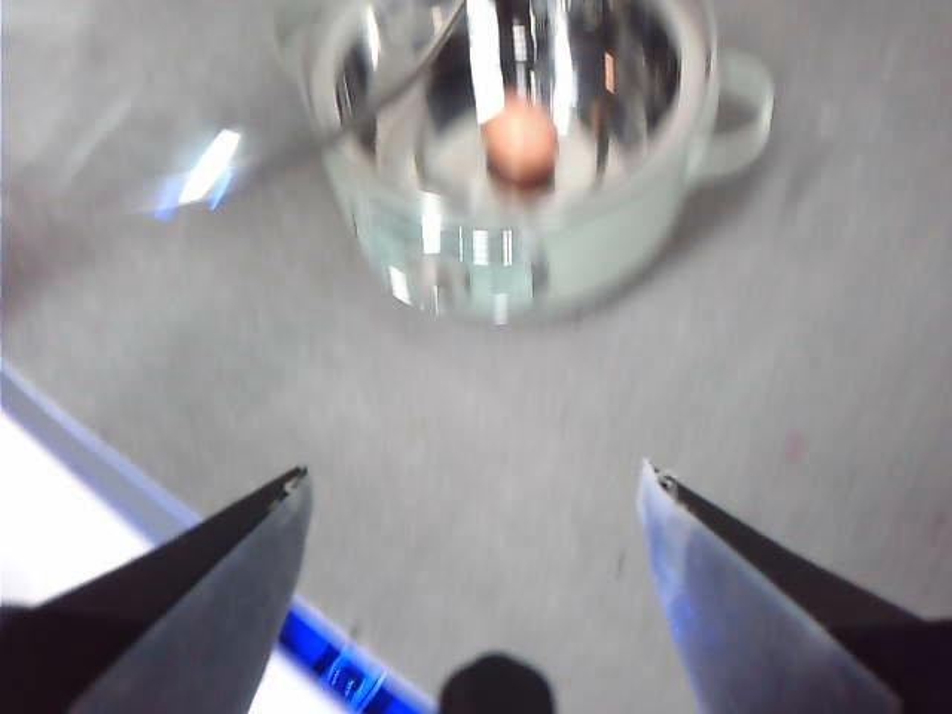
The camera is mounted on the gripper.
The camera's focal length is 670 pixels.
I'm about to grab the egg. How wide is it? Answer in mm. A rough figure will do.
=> about 52 mm
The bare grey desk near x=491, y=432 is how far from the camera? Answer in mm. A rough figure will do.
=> about 437 mm
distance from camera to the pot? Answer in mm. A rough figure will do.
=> about 356 mm
